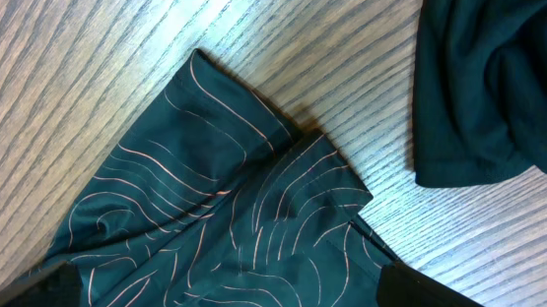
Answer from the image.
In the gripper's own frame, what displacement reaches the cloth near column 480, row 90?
11.8cm to the right, 4.0cm up and 7.8cm forward
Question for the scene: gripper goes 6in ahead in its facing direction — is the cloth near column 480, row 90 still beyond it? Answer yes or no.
no
